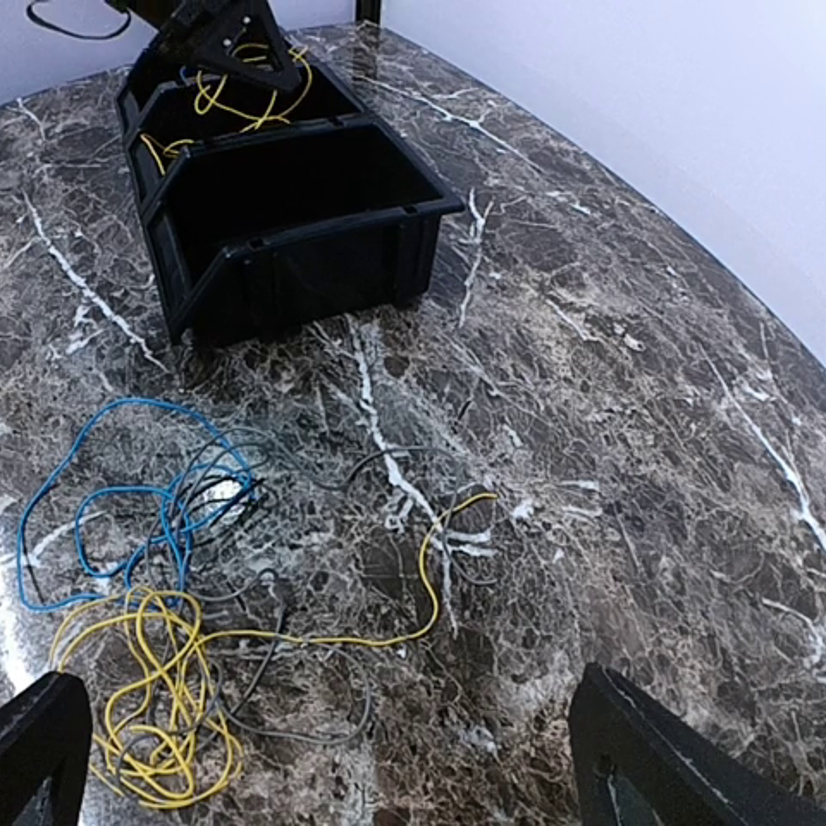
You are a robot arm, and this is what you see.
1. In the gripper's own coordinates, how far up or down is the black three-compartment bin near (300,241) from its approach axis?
4.0 centimetres up.
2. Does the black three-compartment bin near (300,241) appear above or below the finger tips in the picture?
Above.
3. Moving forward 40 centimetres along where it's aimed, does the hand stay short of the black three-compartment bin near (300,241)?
No.
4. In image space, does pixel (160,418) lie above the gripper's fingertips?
Yes.
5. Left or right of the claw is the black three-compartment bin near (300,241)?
left
